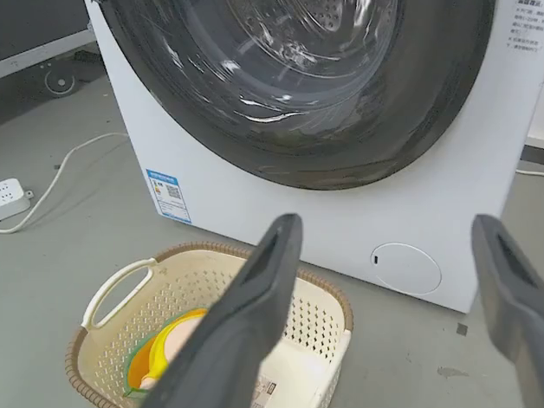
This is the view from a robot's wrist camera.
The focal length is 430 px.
The depth of the spot at pixel <513, 156> is 43.2 centimetres.
The spot at pixel <256, 172> has a depth from the camera of 61.6 centimetres.
Out of the spot at pixel <60, 53> and the spot at pixel <517, 223>, the one further from the camera is the spot at pixel <60, 53>.
The distance between the lens and the spot at pixel <132, 45> is 60.5 centimetres.
The spot at pixel <23, 145> has a depth from the camera of 124.3 centimetres.
Seen from the camera, the spot at pixel <176, 65> lies at a depth of 59.8 centimetres.
The distance of the spot at pixel <513, 156> from the spot at pixel <23, 145> is about 120.5 centimetres.
From the spot at pixel <132, 45> to the spot at pixel <517, 223> it is 75.4 centimetres.
